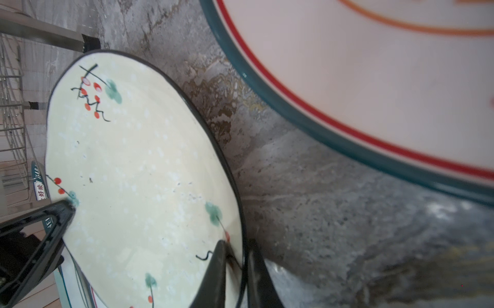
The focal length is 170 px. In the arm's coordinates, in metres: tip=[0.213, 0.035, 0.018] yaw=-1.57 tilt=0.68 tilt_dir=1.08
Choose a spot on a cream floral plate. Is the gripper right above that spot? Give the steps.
Cream floral plate: pixel (136, 164)
Where the gripper would land: (238, 250)
Error right in the picture ≈ -0.083 m
Error up in the picture ≈ 0.036 m
Picture right, in the arm's axes = (cos(yaw), sin(yaw)) = (cos(-1.57), sin(-1.57)) = (0.001, -1.000)
Picture up, in the arm's axes = (-sin(yaw), cos(yaw)) = (1.000, 0.001)
Move = error right · picture right + error up · picture up = -0.083 · (0.001, -1.000) + 0.036 · (1.000, 0.001) = (0.036, 0.083) m
New position = tip + move = (0.213, 0.035) + (0.036, 0.083) = (0.249, 0.118) m
Length of the move = √(0.036² + 0.083²) = 0.090 m
Lined up (within 0.02 m)? 0.090 ≥ 0.02, so no
